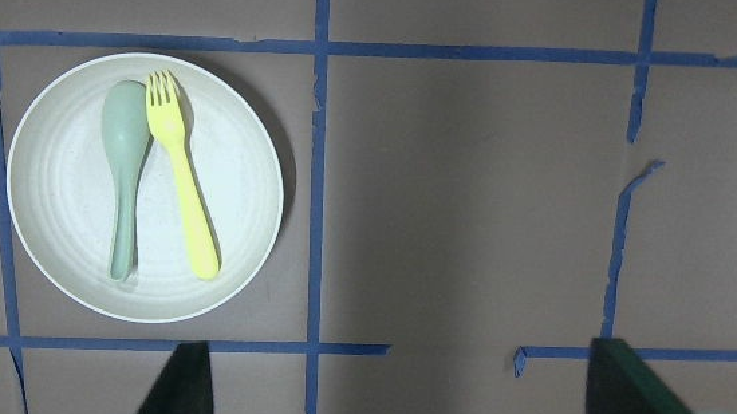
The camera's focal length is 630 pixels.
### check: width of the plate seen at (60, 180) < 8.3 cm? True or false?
false

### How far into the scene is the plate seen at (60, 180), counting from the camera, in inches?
Looks like 18.8 in.

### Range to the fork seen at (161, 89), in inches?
Looks like 17.7 in.

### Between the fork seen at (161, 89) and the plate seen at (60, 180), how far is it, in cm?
About 11.0 cm, straight-line.

